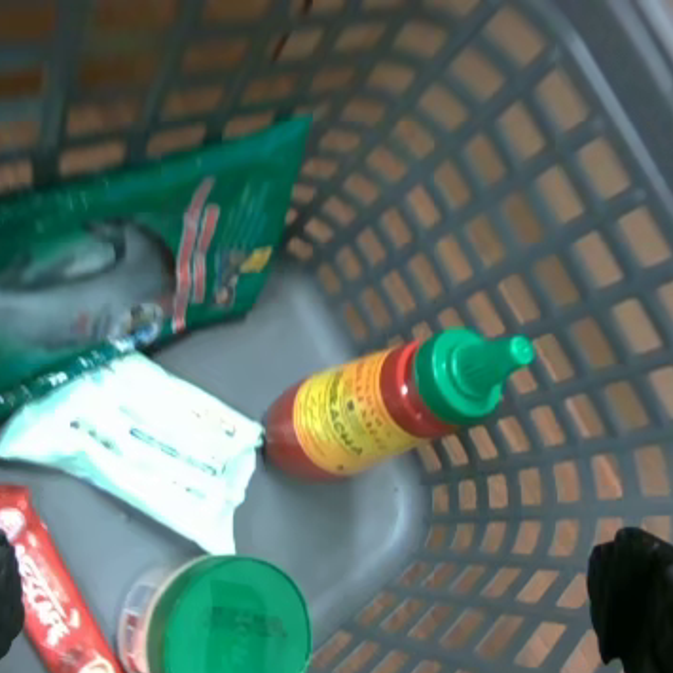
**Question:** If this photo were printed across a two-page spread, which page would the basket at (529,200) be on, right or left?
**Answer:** Right

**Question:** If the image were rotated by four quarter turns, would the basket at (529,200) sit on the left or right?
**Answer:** Right

